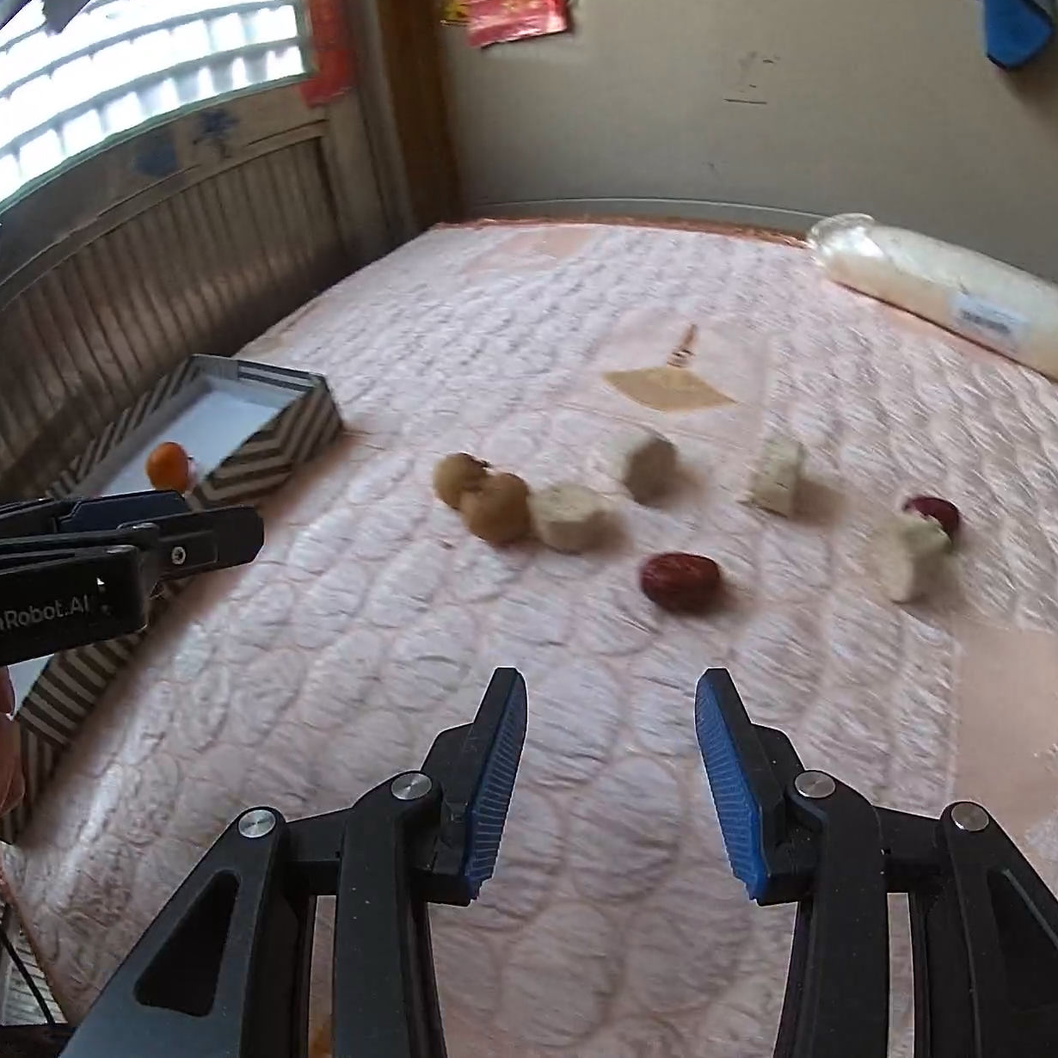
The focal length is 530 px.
Viewing this photo upside down, on which side of the smaller orange at <169, 470> does the wrinkled red date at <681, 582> appear: left or right? Answer in JSON.
Answer:
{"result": "left"}
Viewing this image upside down (turned, not mirrored), which side of the smaller orange at <169, 470> is the wrinkled red date on, right or left? Answer in JSON.
Answer:
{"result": "left"}
